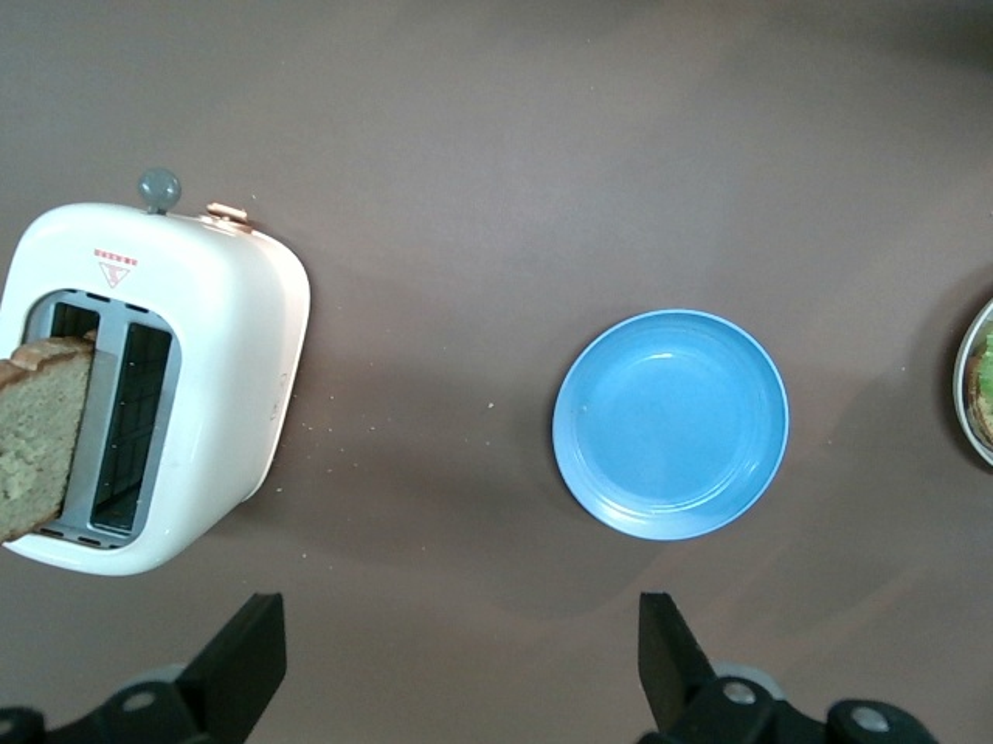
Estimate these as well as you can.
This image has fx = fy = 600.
1. To grab the toast slice at (47, 375), do I steer left or right?
left
2. Operator check: the blue plate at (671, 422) left or right of TCP?
right
3. Operator check: the toaster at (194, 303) left or right of TCP?
left
